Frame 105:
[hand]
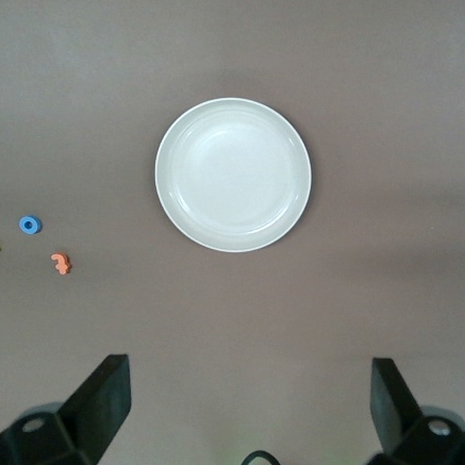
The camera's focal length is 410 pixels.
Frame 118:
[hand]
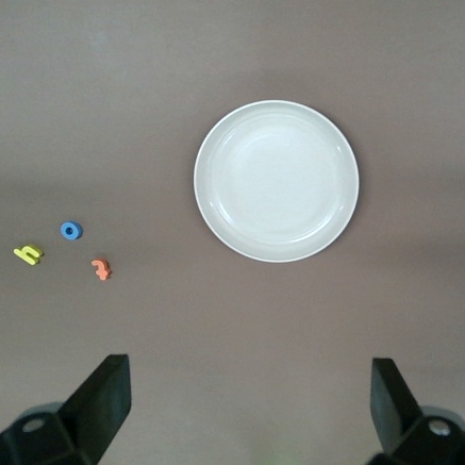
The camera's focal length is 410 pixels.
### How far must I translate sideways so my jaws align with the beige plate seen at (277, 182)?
right: 0.3 inches

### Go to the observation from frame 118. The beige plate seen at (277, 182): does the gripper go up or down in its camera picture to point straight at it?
up

